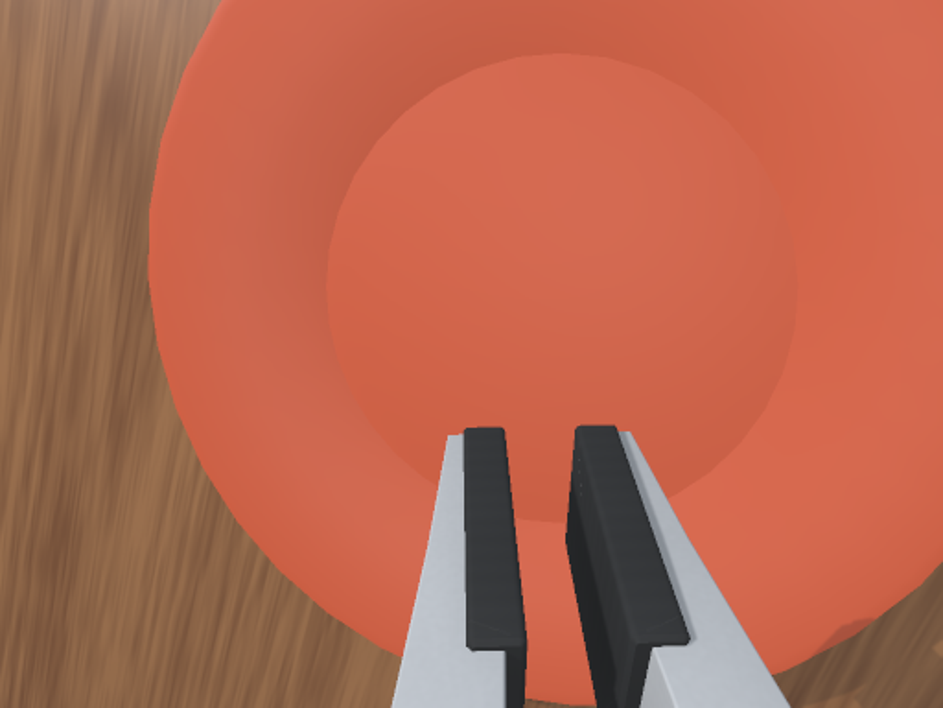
Prompt: How far forward, along the gripper's axis, is the plate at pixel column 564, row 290 from the tips of the jaws in centimetres? Answer in JSON.
Response: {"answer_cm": 7.4}

Prompt: How far forward, along the gripper's axis, is the spot at pixel column 164, row 17 from the tips of the jaws in centimetres? Answer in JSON.
Response: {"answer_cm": 12.6}

Prompt: How far forward, along the gripper's axis, is the spot at pixel column 293, row 67 from the tips of the jaws in centimetres? Answer in JSON.
Response: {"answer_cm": 9.8}

Prompt: How far forward, along the gripper's axis, is the spot at pixel column 139, row 533 from the tips of the jaws in centimetres? Answer in JSON.
Response: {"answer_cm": 8.6}

Prompt: by how far is the spot at pixel column 164, row 17 above or below the gripper axis in the wrist cam image
(Unit: centimetres) Answer in JSON. Positive means up.
Response: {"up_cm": 5.2}

Prompt: Is the gripper to the left of the plate in the image? Answer in JSON.
Response: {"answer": true}

Prompt: Determine the left-right offset of the spot at pixel column 164, row 17 from the fingertips. (Unit: centimetres) Answer in JSON. Positive means right.
Response: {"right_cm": -8.8}

Prompt: left or right of the gripper, the spot at pixel column 293, row 67? Answer in JSON.
Response: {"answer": "left"}

